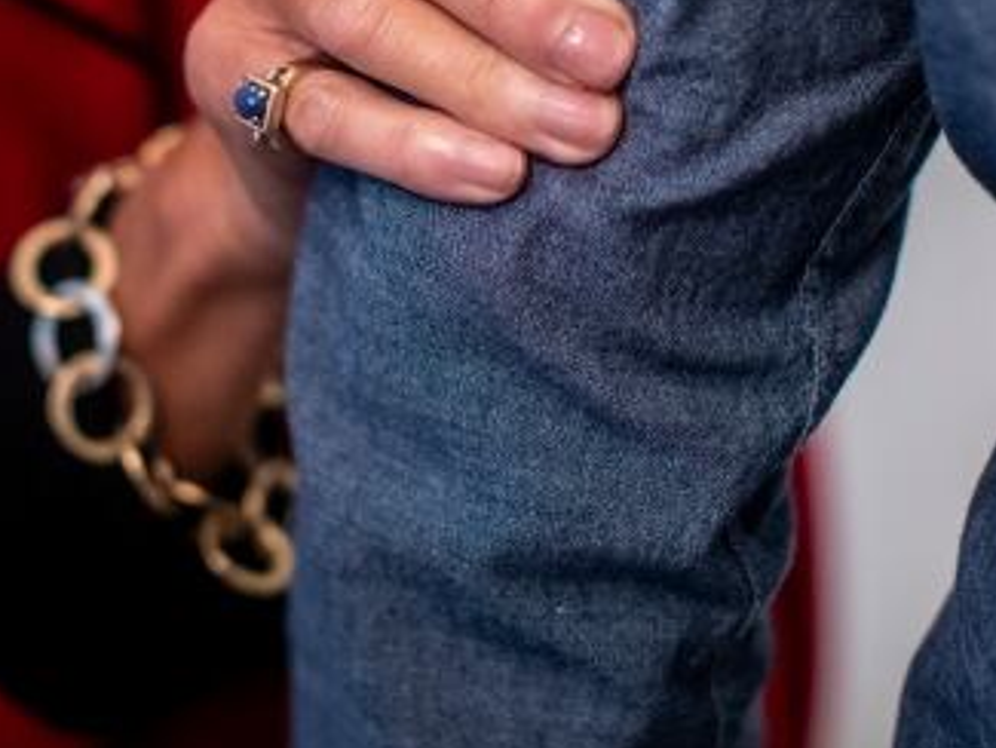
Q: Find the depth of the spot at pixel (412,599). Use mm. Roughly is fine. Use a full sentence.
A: The spot at pixel (412,599) is at a depth of 345 mm.
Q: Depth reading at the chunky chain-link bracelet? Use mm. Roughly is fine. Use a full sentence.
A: The camera is separated from the chunky chain-link bracelet by 447 mm.
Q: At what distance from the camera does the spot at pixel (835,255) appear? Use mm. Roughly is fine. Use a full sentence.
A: The distance between the camera and the spot at pixel (835,255) comes out to 334 mm.
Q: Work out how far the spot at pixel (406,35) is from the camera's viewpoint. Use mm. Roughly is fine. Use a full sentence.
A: The estimated depth of the spot at pixel (406,35) from the camera is 348 mm.
